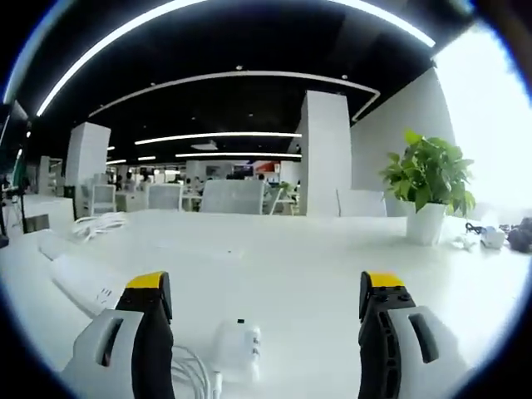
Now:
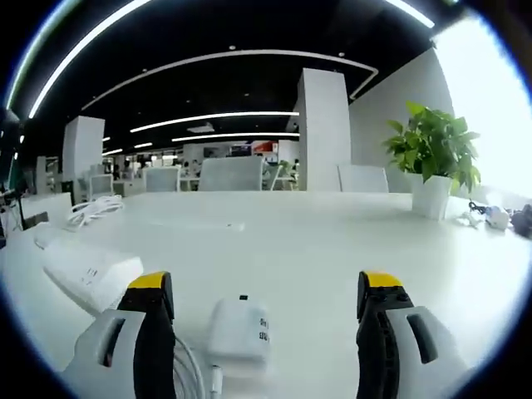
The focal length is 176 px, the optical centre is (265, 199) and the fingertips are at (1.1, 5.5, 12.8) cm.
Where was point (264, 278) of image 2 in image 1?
[260, 303]
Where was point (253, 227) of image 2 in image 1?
[253, 254]
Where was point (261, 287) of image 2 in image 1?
[258, 311]
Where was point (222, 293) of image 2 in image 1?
[222, 315]
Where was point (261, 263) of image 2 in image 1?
[258, 291]
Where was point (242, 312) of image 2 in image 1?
[239, 334]
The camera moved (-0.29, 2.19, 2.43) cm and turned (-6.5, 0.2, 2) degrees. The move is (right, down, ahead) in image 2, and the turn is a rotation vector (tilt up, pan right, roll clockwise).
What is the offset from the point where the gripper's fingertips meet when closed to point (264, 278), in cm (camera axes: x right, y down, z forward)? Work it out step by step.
In image 1: (260, 303)
Lens distortion: too large to triangulate
Depth by eye ≈ 20.0 cm
Right of the camera ≈ -0.1 cm
Down from the camera ≈ 9.6 cm
From the fingertips = (right, down, depth) - fingertips = (-0.1, 9.6, 20.0) - (1.1, 5.5, 12.8) = (-1.2, 4.1, 7.2) cm
Would closing now pinch that exact spot? no
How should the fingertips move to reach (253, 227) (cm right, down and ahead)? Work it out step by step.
In image 1: (253, 254)
Lens distortion: small
Without the rotation = (253, 254) rotated by (6.5, -0.2, -2) degrees = (254, 233)
Disparity in y = 233 - 227 = 6 px, too small to triangulate
Depth by eye ≈ 37.5 cm
Right of the camera ≈ -2.4 cm
Down from the camera ≈ 6.0 cm
From the fingertips = (right, down, depth) - fingertips = (-2.4, 6.0, 37.5) - (1.1, 5.5, 12.8) = (-3.5, 0.5, 24.7) cm
Would closing now pinch that exact spot? no
